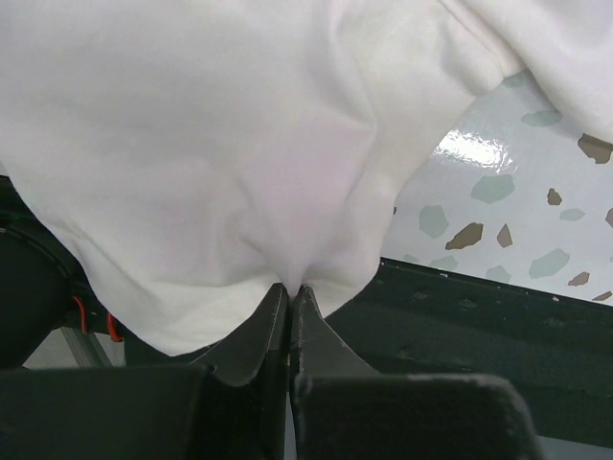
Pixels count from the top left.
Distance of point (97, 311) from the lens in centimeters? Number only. 20.9
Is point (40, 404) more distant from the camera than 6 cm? nope
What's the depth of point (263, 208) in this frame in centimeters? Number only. 16.3
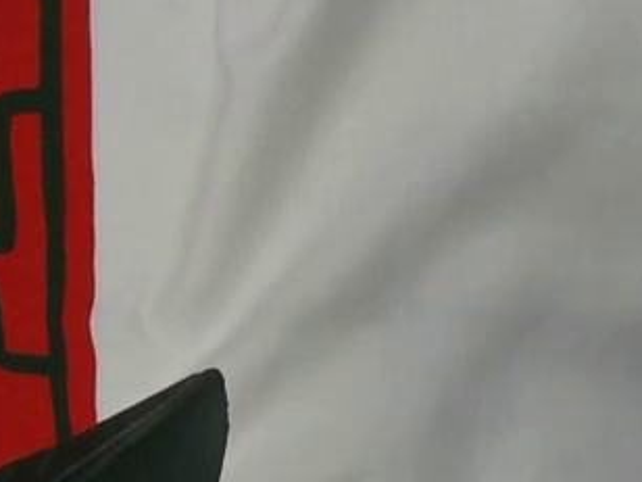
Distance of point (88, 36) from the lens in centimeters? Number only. 25.3
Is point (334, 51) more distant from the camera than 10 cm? yep
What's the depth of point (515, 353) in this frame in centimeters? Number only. 21.9
